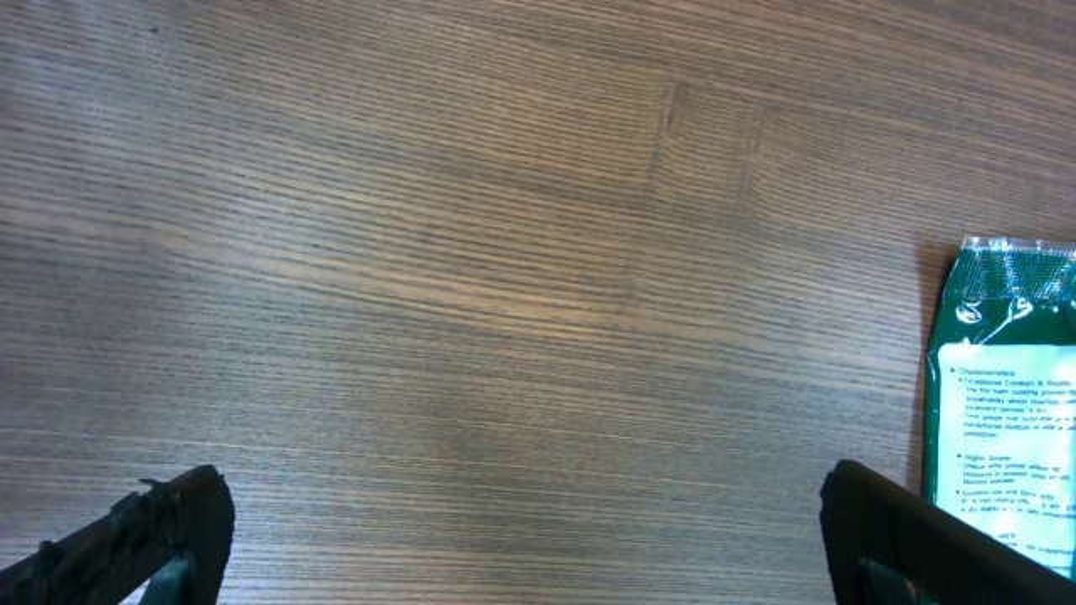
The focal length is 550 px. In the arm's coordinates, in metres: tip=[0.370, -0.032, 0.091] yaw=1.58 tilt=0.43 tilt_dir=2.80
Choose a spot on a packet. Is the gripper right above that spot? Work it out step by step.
Packet: pixel (999, 426)
Spot straight below the gripper: (491, 380)
Offset right in the image ≈ 0.221 m
Offset up in the image ≈ -0.025 m
Image right, in the arm's axes = (cos(yaw), sin(yaw)) = (cos(1.58), sin(1.58)) = (-0.009, 1.000)
Image up, in the arm's axes = (-sin(yaw), cos(yaw)) = (-1.000, -0.009)
Move = offset right * image right + offset up * image up = 0.221 * (-0.009, 1.000) + (-0.025) * (-1.000, -0.009) = (0.023, 0.221) m
Target = tip + move = (0.370, -0.032) + (0.023, 0.221) = (0.393, 0.189) m
Distance to move = sqrt(0.023^2 + 0.221^2) = 0.222 m
Lined up (within 0.02 m)? 0.222 >= 0.02, so no
